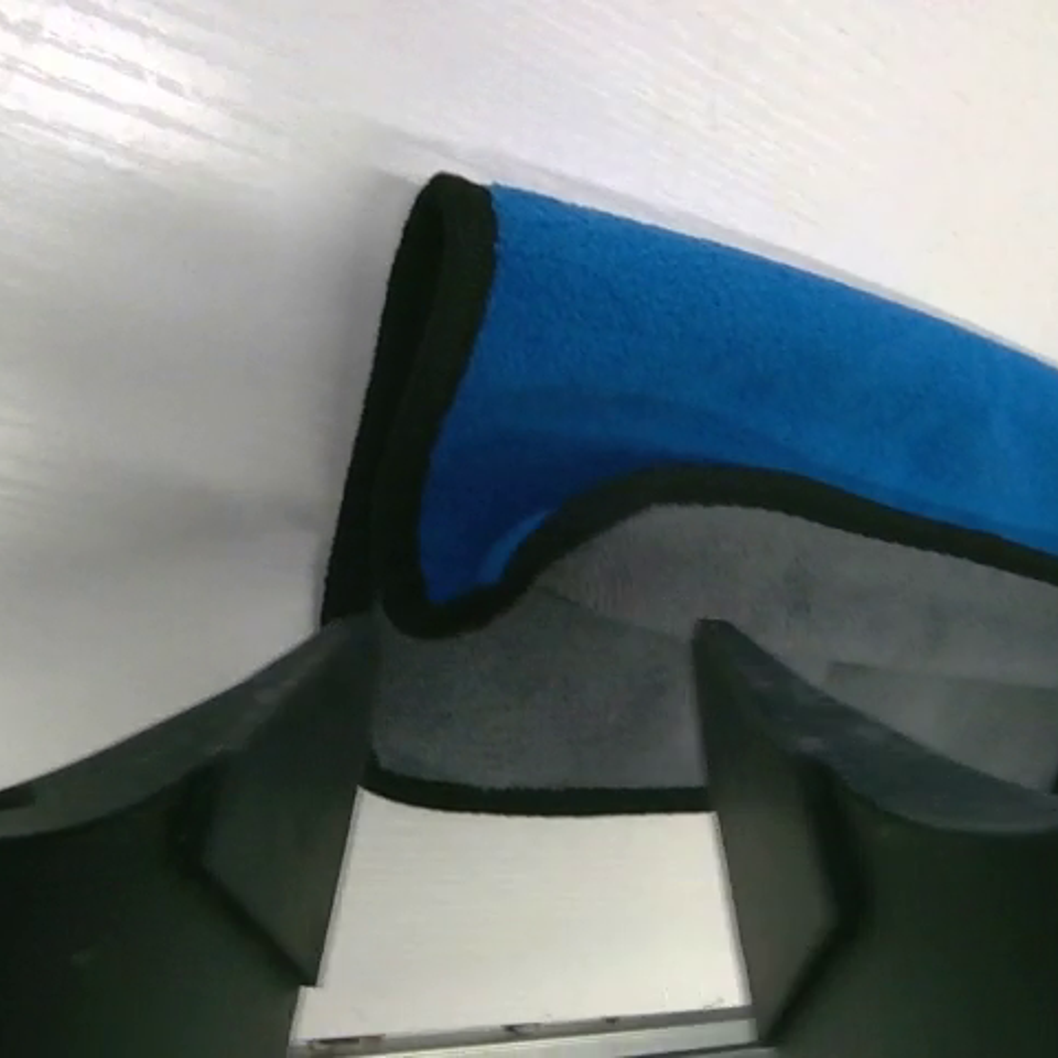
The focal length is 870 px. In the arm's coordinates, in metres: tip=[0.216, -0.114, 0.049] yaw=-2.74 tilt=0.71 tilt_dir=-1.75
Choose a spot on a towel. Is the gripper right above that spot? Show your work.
Towel: pixel (638, 430)
Spot straight below the gripper: (474, 578)
Gap right in the picture ≈ 0.035 m
Gap up in the picture ≈ 0.027 m
Picture right, in the arm's axes = (cos(yaw), sin(yaw)) = (cos(-2.74), sin(-2.74)) = (-0.920, -0.391)
Picture up, in the arm's axes = (-sin(yaw), cos(yaw)) = (0.391, -0.920)
Move = gap right × picture right + gap up × picture up = 0.035 × (-0.920, -0.391) + 0.027 × (0.391, -0.920) = (-0.022, -0.039) m
Goal = tip + move = (0.216, -0.114) + (-0.022, -0.039) = (0.194, -0.153) m
Length of the move = √((-0.022)² + (-0.039)²) = 0.045 m
Lined up (within 0.02 m)? 0.045 ≥ 0.02, so no
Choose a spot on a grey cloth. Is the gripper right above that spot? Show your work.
Grey cloth: pixel (986, 662)
Spot straight below the gripper: (474, 578)
Gap right in the picture ≈ 0.157 m
Gap up in the picture ≈ -0.053 m
Picture right, in the arm's axes = (cos(yaw), sin(yaw)) = (cos(-2.74), sin(-2.74)) = (-0.920, -0.391)
Picture up, in the arm's axes = (-sin(yaw), cos(yaw)) = (0.391, -0.920)
Move = gap right × picture right + gap up × picture up = 0.157 × (-0.920, -0.391) + (-0.053) × (0.391, -0.920) = (-0.165, -0.013) m
Goal = tip + move = (0.216, -0.114) + (-0.165, -0.013) = (0.051, -0.127) m
Length of the move = √((-0.165)² + (-0.013)²) = 0.166 m
Lined up (within 0.02 m)? 0.166 ≥ 0.02, so no
